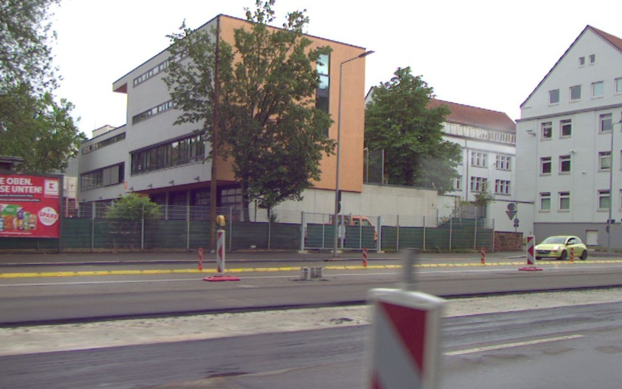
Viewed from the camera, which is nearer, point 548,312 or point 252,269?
point 548,312

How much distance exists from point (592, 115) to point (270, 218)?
46.8 m

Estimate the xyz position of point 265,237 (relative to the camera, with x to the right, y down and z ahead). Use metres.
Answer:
(-2.55, 2.26, 32.42)

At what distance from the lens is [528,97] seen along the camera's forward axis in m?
71.9

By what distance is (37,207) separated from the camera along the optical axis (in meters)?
24.2

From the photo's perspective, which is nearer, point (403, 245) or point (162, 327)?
point (162, 327)

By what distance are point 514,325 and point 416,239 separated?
100 feet

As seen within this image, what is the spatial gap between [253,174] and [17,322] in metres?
24.9

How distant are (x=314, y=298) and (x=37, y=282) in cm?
594

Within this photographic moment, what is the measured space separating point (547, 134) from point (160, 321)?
67.7m

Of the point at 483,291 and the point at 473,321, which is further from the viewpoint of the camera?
the point at 483,291

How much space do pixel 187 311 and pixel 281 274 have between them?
20.7 ft

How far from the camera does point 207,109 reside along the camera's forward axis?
31617 mm

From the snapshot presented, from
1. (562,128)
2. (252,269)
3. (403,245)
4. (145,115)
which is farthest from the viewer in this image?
(562,128)

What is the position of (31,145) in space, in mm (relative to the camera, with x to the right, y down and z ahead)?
(-32299, -5589, 64222)

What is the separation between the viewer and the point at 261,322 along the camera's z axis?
29.2ft

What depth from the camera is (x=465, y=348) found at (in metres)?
7.62

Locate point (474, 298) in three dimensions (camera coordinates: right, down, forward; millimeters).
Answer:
(3388, 2140, 13177)

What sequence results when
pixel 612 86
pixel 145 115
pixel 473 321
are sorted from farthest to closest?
pixel 612 86 > pixel 145 115 > pixel 473 321

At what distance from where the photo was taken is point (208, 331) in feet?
26.8

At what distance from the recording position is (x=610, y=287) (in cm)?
1660

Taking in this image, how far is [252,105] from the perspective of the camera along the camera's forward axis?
38.6 m

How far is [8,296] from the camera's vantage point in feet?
30.5
